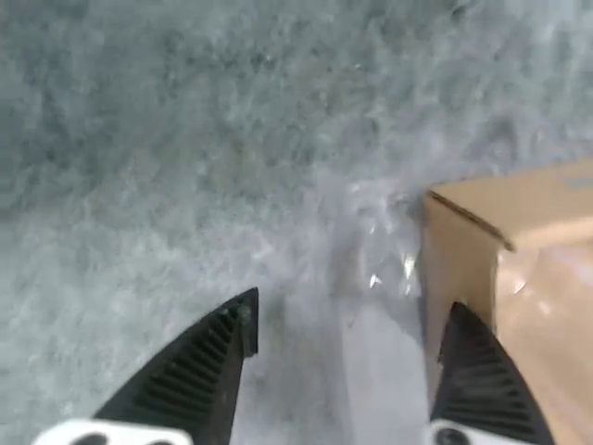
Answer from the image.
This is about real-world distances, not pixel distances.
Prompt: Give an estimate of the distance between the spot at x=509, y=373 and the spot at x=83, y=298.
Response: Around 13.4 cm, point to point.

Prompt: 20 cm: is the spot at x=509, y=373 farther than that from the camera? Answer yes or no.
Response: no

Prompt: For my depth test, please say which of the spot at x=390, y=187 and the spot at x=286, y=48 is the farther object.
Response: The spot at x=390, y=187.

